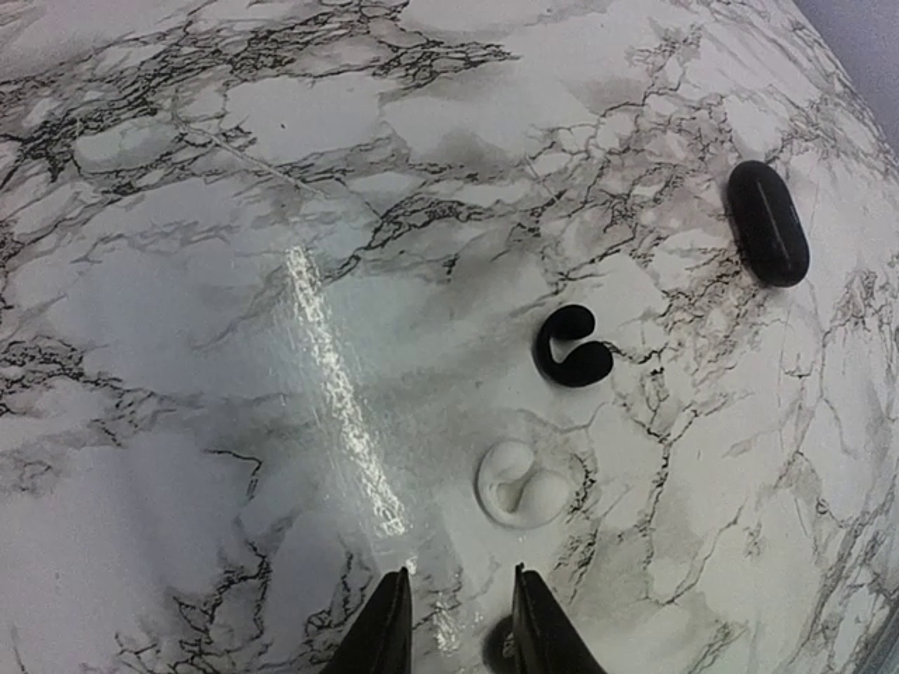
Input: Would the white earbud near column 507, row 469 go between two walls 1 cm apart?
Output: no
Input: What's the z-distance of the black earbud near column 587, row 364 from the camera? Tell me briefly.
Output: The camera is 14.5 cm from the black earbud near column 587, row 364.
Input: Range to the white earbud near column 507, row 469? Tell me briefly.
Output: Somewhere near 13.8 cm.
